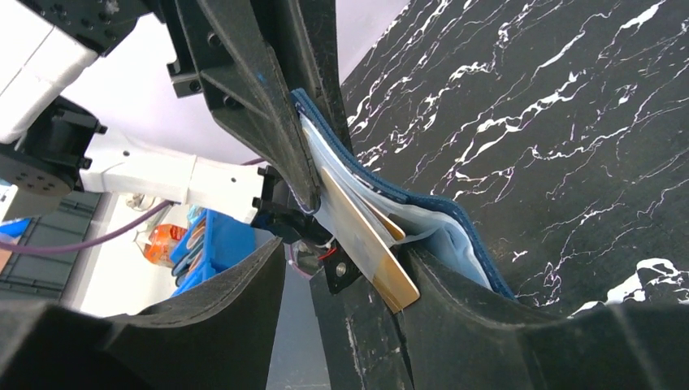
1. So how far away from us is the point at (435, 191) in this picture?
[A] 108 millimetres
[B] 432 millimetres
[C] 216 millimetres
[B] 432 millimetres
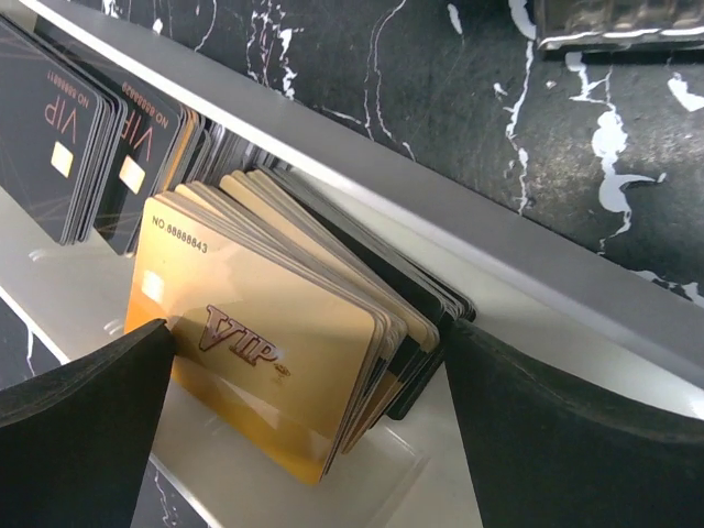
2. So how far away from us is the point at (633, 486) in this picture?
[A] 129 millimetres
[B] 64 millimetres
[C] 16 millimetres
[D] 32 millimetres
[B] 64 millimetres
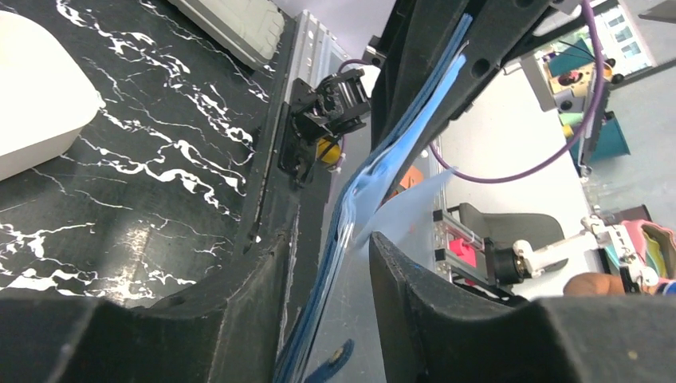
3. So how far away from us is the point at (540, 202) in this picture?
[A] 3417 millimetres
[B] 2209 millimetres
[B] 2209 millimetres
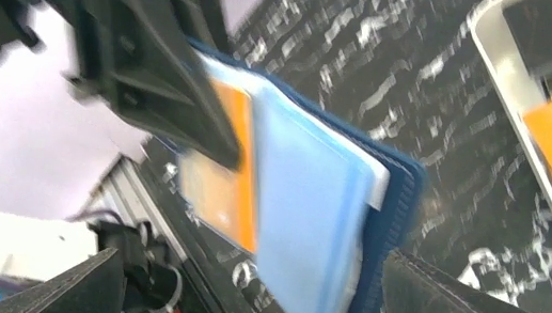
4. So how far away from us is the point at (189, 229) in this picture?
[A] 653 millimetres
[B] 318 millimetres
[A] 653 millimetres
